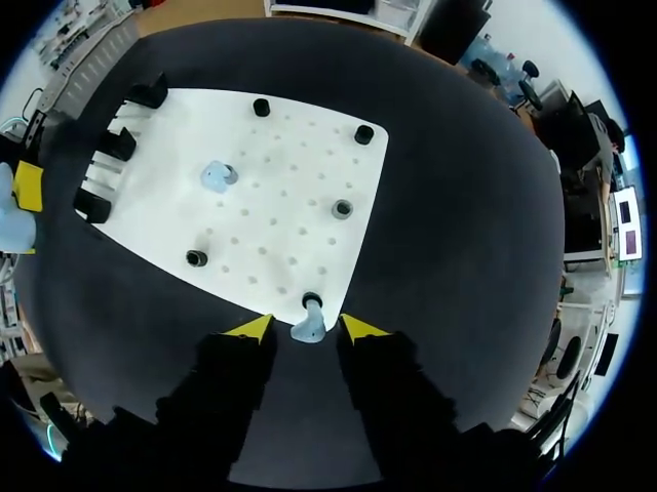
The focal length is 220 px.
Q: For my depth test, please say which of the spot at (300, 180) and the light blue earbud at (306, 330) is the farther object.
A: The farther one is the spot at (300, 180).
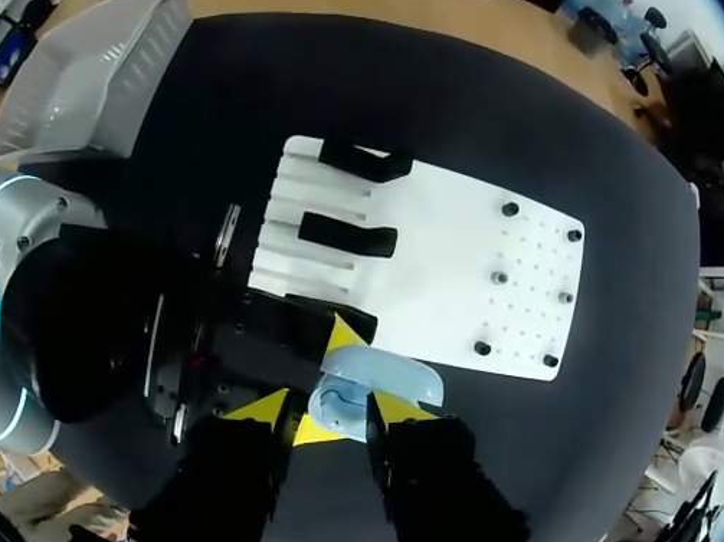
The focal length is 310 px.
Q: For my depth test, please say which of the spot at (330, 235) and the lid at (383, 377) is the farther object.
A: The farther one is the spot at (330, 235).
